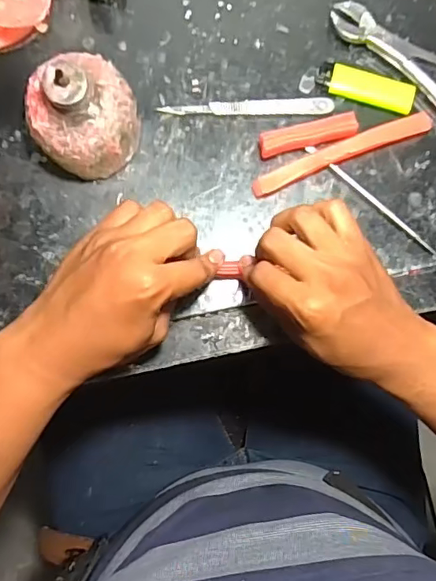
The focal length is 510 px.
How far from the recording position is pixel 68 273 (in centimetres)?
34.9

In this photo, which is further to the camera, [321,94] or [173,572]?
[321,94]

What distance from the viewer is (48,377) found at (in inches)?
13.05

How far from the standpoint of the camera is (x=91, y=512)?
0.55 metres

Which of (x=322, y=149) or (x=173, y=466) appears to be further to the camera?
(x=173, y=466)

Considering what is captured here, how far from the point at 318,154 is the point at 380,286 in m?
0.13

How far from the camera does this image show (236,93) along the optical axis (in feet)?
1.44

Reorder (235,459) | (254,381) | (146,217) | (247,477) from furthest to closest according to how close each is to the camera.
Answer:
(254,381)
(235,459)
(247,477)
(146,217)

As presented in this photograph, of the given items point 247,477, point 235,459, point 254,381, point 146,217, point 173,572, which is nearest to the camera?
point 173,572

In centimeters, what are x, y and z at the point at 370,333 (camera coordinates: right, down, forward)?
(10.4, 3.0, 33.8)

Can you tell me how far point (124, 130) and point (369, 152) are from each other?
0.19 meters

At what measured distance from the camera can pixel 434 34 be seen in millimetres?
448

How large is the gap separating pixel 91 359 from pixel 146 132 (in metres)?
0.19

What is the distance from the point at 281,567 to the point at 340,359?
142 mm

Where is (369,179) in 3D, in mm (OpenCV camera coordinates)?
(124, -86, 431)

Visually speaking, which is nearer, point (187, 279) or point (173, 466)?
point (187, 279)

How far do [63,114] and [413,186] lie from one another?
0.27 metres

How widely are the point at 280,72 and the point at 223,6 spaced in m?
0.07

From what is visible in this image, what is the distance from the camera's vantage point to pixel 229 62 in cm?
44.6

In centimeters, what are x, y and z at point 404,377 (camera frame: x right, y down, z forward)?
(13.2, 6.2, 34.6)

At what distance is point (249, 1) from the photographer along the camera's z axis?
452 mm

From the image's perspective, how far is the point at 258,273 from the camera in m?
0.35

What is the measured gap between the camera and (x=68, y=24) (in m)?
0.45
